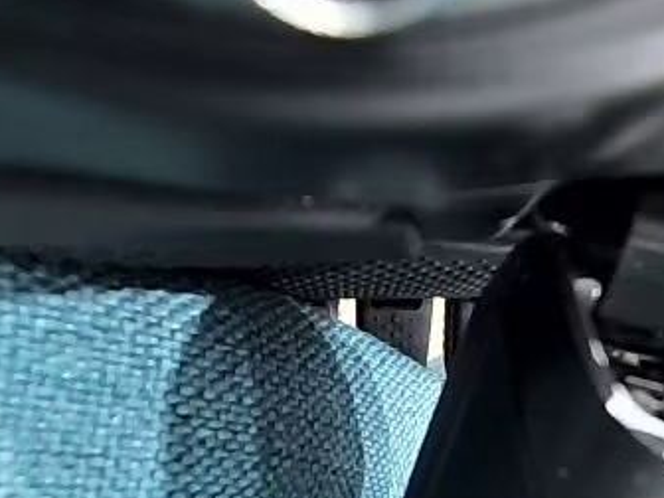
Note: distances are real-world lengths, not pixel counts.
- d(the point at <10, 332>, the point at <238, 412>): 3 centimetres
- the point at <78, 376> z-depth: 7 centimetres
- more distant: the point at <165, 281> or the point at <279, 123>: the point at <165, 281>
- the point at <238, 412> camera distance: 7 centimetres
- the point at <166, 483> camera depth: 7 centimetres
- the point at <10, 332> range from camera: 7 centimetres
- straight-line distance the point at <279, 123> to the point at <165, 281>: 3 centimetres
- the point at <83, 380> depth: 7 centimetres
